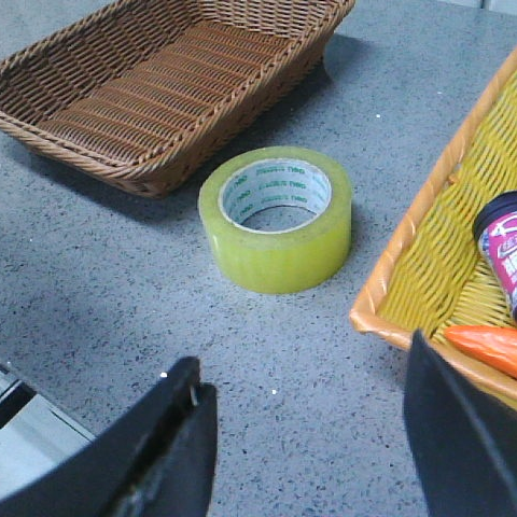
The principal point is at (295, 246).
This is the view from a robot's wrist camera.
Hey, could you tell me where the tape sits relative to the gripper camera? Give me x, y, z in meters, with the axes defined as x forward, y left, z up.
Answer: 0.356, 0.002, -0.009
